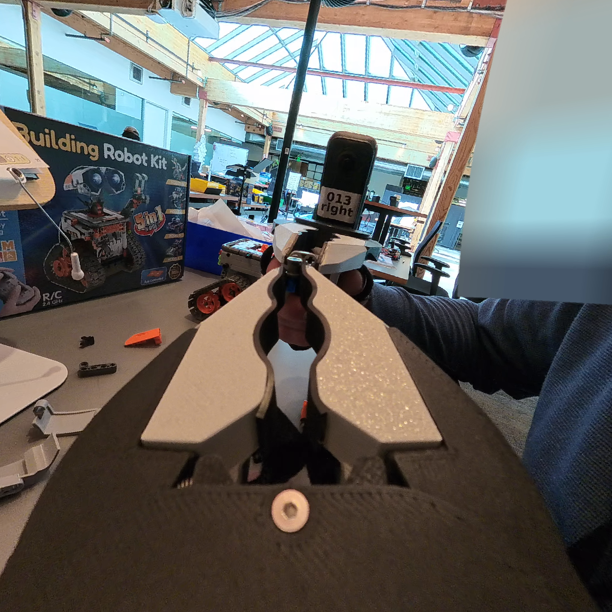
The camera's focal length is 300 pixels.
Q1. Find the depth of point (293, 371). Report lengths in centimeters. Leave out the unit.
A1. 39.0

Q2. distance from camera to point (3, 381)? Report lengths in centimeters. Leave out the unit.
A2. 25.3

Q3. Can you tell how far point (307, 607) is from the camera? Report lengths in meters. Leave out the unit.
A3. 0.041

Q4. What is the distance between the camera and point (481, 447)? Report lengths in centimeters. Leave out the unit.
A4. 6.5

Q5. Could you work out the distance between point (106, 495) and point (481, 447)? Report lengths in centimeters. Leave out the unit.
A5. 7.3

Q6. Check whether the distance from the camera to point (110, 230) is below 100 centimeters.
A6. Yep

